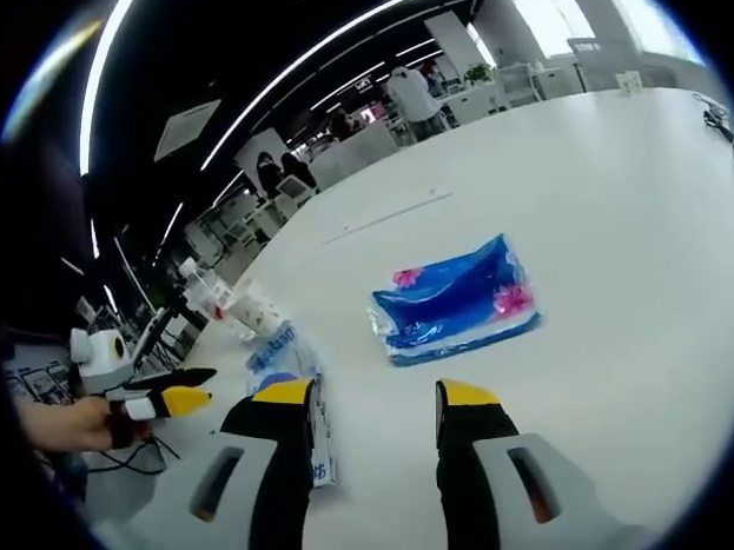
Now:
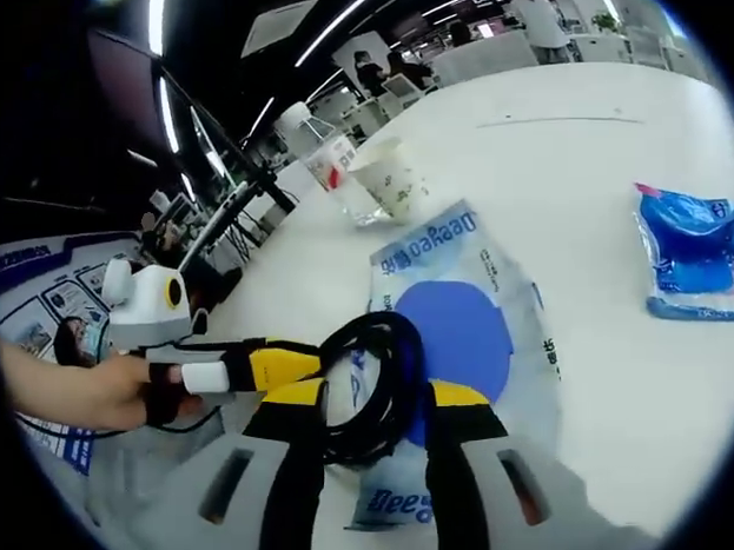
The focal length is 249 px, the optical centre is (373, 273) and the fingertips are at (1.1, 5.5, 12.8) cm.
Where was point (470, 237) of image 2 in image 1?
[291, 344]
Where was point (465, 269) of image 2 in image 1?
[288, 364]
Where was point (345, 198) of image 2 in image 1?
[231, 323]
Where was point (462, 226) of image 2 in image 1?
[287, 338]
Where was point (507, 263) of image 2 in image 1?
[305, 356]
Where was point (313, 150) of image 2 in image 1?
[202, 293]
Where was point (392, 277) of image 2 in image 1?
[257, 375]
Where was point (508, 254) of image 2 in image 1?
[309, 350]
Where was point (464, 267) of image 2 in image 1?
[288, 363]
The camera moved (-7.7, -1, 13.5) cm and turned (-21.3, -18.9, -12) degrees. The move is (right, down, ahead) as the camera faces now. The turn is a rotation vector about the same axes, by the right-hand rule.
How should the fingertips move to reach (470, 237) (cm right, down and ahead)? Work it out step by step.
Match in image 1: (291, 344)
Lens distortion: too large to triangulate
Depth ≈ 17.4 cm
Right of the camera ≈ 7.3 cm
Down from the camera ≈ -2.7 cm
From the fingertips = (right, down, depth) - fingertips = (7.3, -2.7, 17.4) - (1.1, 5.5, 12.8) = (6.2, -8.2, 4.6) cm
Is that point where the fingertips would close? no
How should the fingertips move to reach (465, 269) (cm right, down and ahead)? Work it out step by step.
Match in image 1: (288, 364)
Lens distortion: too large to triangulate
Depth ≈ 16.5 cm
Right of the camera ≈ 6.5 cm
Down from the camera ≈ -0.3 cm
From the fingertips = (right, down, depth) - fingertips = (6.5, -0.3, 16.5) - (1.1, 5.5, 12.8) = (5.4, -5.8, 3.7) cm
Is that point where the fingertips would close? no
